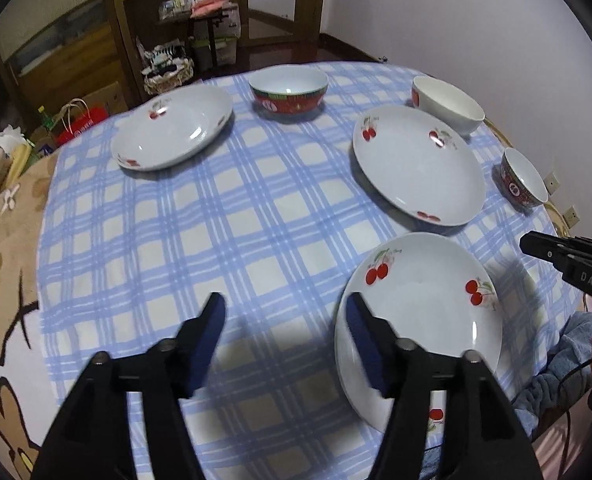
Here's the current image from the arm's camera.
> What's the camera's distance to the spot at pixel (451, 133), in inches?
10.7 in.
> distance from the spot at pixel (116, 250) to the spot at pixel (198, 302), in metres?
0.117 m.
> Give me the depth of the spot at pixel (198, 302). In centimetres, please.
19.1 cm.
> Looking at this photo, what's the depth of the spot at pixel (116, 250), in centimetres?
20.6 cm.
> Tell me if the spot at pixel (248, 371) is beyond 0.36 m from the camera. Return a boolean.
False
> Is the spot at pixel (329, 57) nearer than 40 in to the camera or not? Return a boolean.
False
